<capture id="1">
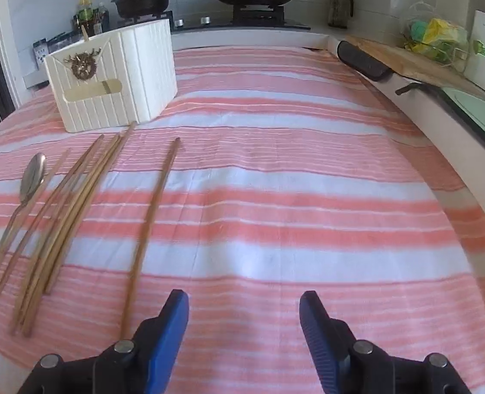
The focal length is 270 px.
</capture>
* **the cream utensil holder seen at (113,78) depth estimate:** 269 mm
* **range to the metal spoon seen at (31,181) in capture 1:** 218 mm
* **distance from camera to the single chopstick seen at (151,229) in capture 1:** 184 mm
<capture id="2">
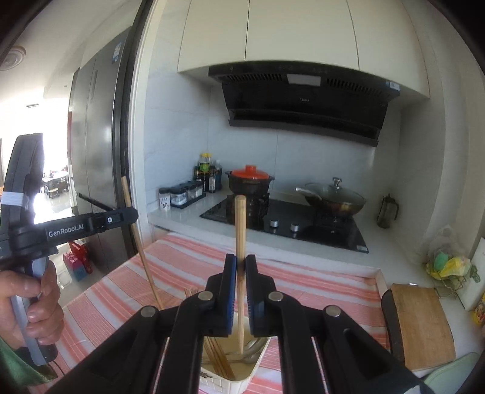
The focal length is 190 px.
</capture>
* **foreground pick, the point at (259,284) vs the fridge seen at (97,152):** the point at (259,284)
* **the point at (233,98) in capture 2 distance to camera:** 904 mm
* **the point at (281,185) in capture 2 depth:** 1148 mm
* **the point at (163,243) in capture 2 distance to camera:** 703 mm
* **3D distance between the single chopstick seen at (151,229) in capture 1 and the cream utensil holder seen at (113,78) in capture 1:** 207 mm
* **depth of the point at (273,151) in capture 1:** 252 mm
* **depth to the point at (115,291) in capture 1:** 146 mm
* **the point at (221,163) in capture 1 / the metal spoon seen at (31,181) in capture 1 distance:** 206 mm
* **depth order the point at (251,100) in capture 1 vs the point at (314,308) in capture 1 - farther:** the point at (251,100) in capture 1
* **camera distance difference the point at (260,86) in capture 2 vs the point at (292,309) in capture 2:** 735 mm
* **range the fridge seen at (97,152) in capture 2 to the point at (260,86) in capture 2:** 968 mm
